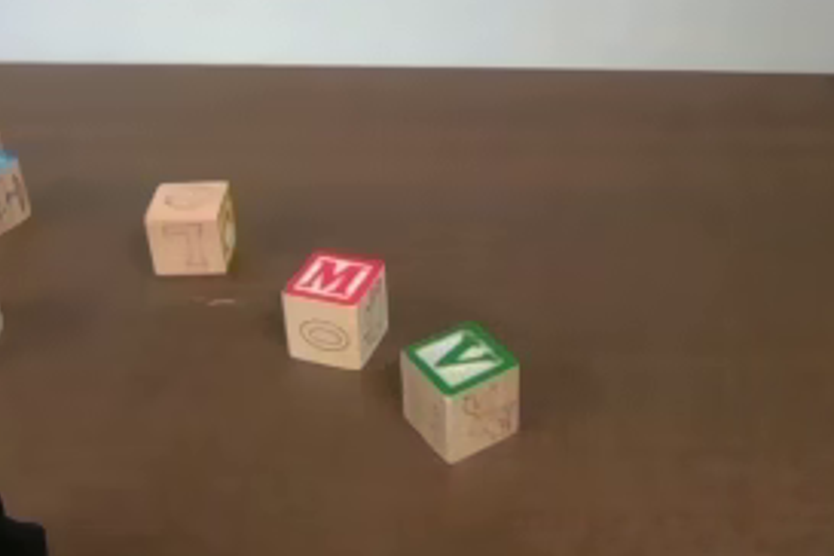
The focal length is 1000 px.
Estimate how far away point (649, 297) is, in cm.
41.6
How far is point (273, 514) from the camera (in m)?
0.314
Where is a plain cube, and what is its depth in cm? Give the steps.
Pixel: (190, 212)
Edge pixels: (189, 184), (189, 273)
Apparent size = 273 - 184 = 89 px
True size ≈ 3.8 cm
Distance = focal length · true size / apparent size = 1000 · 3.8 / 89 = 42.7 cm
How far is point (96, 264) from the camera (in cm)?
43.5
